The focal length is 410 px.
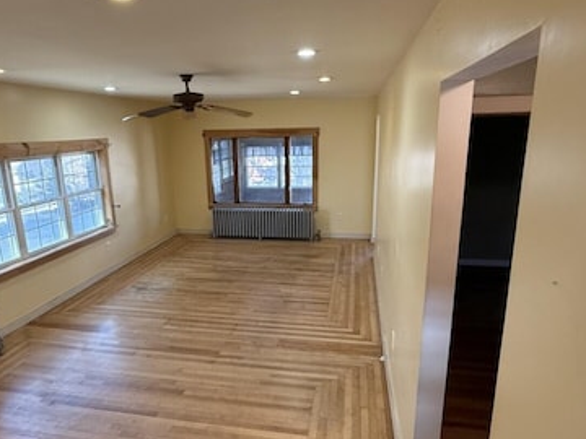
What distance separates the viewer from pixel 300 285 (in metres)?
5.30

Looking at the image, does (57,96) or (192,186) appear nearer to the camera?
(57,96)

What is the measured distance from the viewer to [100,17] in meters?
1.81

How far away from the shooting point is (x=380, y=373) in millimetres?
3415

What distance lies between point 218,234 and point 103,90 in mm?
3317

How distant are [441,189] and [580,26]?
1.02 metres

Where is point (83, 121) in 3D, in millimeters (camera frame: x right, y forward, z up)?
(-2701, 5265, 1250)

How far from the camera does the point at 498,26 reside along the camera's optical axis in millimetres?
1079

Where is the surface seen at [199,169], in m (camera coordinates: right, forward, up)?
(-1.74, 7.56, 0.89)

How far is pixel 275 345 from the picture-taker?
386cm

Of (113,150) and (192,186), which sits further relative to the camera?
(192,186)

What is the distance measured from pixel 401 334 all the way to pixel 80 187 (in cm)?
456

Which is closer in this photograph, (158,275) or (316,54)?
(316,54)

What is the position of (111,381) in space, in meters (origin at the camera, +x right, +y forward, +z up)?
(-1.50, 3.28, -1.34)

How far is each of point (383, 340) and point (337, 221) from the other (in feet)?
12.1

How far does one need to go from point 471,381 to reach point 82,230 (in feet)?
15.9

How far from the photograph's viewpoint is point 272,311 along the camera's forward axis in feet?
15.0

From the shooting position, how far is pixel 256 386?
324 cm

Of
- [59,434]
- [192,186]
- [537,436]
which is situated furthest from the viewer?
[192,186]

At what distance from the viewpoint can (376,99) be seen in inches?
263

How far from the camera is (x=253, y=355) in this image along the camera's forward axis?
369cm

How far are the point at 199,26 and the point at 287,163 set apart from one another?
17.5 feet

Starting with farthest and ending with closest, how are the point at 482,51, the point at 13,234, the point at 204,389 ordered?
the point at 13,234 → the point at 204,389 → the point at 482,51
